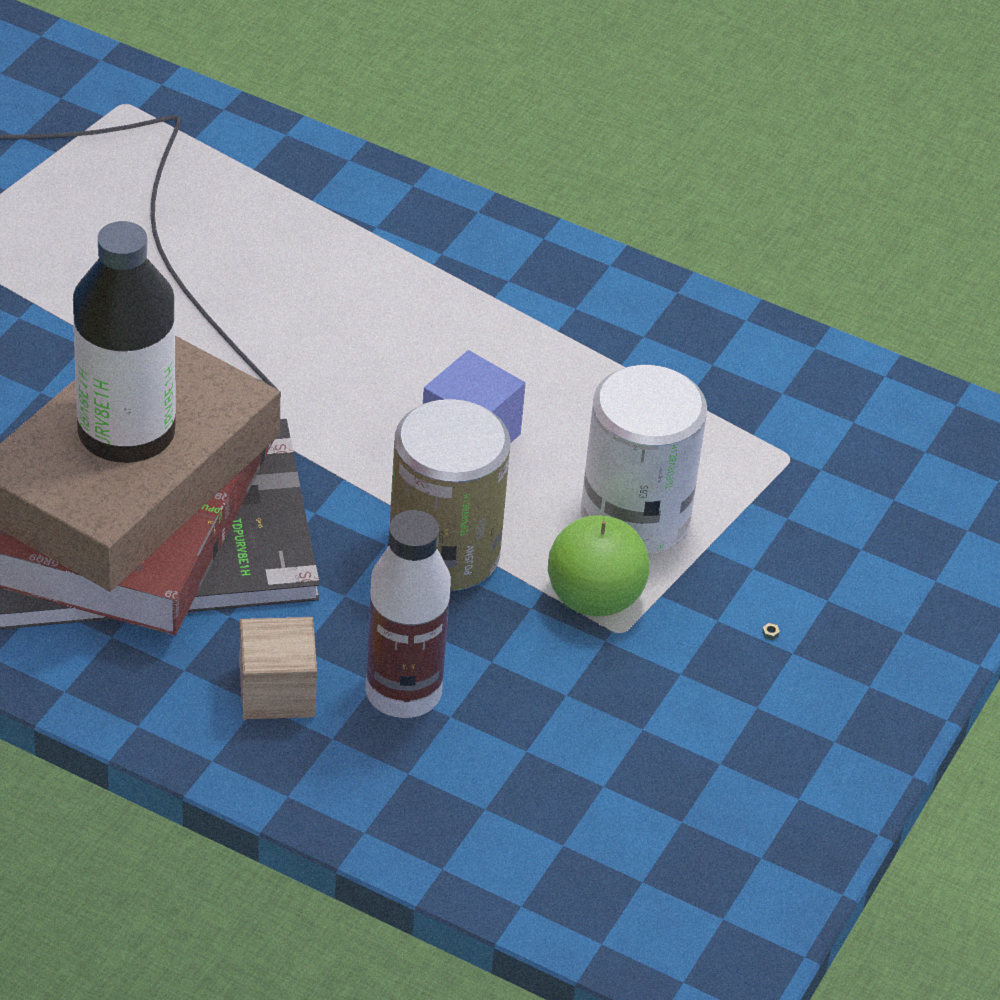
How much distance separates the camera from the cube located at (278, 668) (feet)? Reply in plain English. 6.9 ft, roughly.
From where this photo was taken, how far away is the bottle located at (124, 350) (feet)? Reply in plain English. Depth: 6.8 ft.
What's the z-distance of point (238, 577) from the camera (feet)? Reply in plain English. Roughly 7.2 ft.
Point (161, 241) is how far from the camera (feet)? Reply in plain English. Maybe 8.0 ft.
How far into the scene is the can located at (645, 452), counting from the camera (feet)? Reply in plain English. Approximately 7.1 ft.
